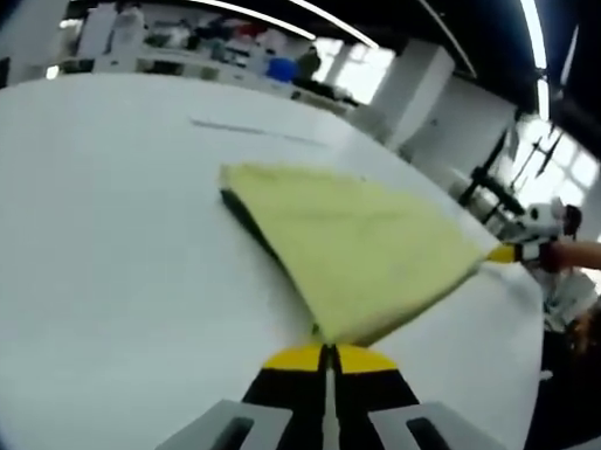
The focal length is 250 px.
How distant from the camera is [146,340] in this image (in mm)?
94

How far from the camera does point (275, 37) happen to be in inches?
183.21

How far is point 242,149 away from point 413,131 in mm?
4319

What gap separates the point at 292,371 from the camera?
8.4 centimetres

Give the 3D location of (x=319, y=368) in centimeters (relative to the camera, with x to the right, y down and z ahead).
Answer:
(0.6, 5.6, 8.6)

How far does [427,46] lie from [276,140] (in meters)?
4.416

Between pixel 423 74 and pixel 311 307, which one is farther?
pixel 423 74

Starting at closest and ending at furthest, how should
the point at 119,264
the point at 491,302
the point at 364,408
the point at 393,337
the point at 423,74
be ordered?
the point at 364,408 < the point at 119,264 < the point at 393,337 < the point at 491,302 < the point at 423,74

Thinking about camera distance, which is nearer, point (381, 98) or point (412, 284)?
point (412, 284)

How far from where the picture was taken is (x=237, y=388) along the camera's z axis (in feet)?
0.311

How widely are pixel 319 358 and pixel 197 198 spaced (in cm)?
16.6

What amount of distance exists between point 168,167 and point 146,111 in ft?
0.736

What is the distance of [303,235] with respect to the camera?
200 millimetres

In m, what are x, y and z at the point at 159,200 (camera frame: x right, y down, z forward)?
(-0.116, -0.021, 0.180)

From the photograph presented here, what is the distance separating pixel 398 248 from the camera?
24.4 centimetres

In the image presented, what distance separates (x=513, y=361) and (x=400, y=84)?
14.543 feet

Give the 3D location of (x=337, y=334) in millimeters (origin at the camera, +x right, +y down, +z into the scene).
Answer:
(20, 62, 130)

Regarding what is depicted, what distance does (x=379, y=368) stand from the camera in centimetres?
8.2

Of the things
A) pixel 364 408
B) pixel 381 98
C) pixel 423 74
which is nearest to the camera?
pixel 364 408

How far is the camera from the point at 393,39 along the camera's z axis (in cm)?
371.5

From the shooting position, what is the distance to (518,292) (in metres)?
0.326

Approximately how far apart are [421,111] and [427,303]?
441.8cm

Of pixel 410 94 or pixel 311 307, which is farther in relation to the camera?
pixel 410 94
